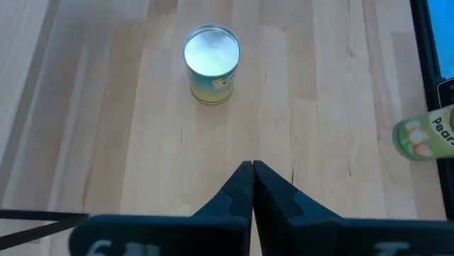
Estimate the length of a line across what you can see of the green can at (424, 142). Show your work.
True span ≈ 6.4 cm
Edge pixels: (422, 115), (426, 159)
Span in the image = sqrt((426 - 422)^2 + (159 - 115)^2) = 44 px
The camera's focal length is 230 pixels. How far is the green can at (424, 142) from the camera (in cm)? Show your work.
Depth = focal length * true span / span in the image = 230 * 6.4 / 44 = 33.5 cm
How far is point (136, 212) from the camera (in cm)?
31.1
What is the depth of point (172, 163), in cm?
32.8
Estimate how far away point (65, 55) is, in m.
0.355
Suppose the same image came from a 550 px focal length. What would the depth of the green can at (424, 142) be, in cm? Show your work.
Depth = focal length * true span / span in the image = 550 * 6.4 / 44 = 80.0 cm
